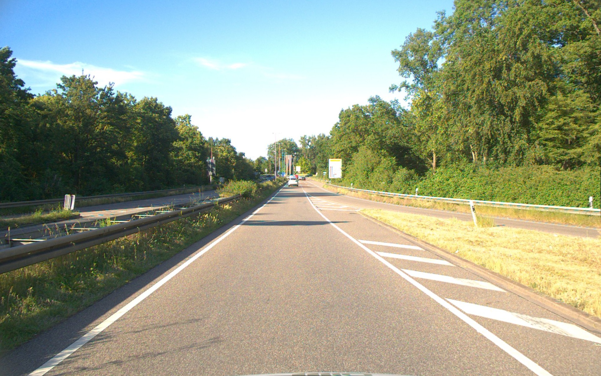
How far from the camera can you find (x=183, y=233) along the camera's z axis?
14.7 metres

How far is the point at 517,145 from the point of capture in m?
37.3

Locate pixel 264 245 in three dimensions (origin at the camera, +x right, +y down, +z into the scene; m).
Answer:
(-1.02, 1.45, 12.66)

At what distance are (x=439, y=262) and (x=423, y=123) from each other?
6346cm

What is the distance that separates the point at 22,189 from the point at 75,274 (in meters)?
37.8

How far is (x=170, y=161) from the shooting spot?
258 ft

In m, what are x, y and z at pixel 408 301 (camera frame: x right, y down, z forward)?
(1.38, 1.49, 6.76)

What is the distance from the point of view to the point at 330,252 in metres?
11.5

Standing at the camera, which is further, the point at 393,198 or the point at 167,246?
the point at 393,198

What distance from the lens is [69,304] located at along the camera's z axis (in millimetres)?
6387

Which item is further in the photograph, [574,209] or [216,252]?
[574,209]

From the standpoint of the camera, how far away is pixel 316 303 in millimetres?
6681

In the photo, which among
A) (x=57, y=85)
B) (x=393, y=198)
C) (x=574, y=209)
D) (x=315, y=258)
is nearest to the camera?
(x=315, y=258)

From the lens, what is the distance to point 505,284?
26.3ft

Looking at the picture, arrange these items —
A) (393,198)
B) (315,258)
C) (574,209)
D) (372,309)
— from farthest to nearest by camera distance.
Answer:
1. (393,198)
2. (574,209)
3. (315,258)
4. (372,309)

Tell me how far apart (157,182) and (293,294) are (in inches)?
2605

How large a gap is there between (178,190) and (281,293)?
203 ft

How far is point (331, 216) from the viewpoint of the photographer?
949 inches

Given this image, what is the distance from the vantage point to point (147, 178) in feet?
215

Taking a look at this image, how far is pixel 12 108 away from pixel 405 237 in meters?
41.0

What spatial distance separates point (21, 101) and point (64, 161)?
1652 centimetres

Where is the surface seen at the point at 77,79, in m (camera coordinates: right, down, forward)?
(-27.52, -12.18, 61.10)

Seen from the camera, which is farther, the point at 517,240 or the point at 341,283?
the point at 517,240
